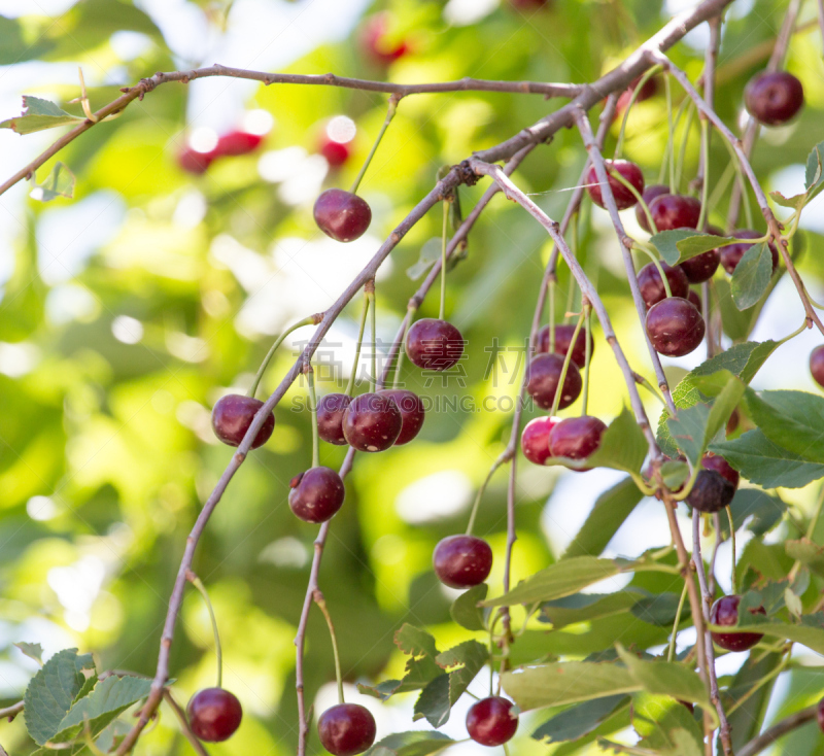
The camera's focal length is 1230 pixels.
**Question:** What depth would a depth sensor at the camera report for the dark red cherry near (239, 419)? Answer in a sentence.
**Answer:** The depth of the dark red cherry near (239, 419) is 37.3 centimeters.

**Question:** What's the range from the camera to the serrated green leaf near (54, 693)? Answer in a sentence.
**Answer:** From where the picture was taken, the serrated green leaf near (54, 693) is about 34.9 centimeters away.

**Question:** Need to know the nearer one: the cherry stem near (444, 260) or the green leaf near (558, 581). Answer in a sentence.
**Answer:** Of the cherry stem near (444, 260) and the green leaf near (558, 581), the shallower in depth is the green leaf.

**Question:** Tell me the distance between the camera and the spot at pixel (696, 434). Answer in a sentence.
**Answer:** From the viewpoint of this photo, the spot at pixel (696, 434) is 28.7 centimeters away.

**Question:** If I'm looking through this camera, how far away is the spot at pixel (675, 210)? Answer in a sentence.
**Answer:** The spot at pixel (675, 210) is at a depth of 40.7 centimeters.

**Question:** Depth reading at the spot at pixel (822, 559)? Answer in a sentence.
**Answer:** Measured from the camera, the spot at pixel (822, 559) is 35.9 centimeters away.

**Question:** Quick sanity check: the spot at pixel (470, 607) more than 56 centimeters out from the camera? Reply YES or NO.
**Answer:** NO

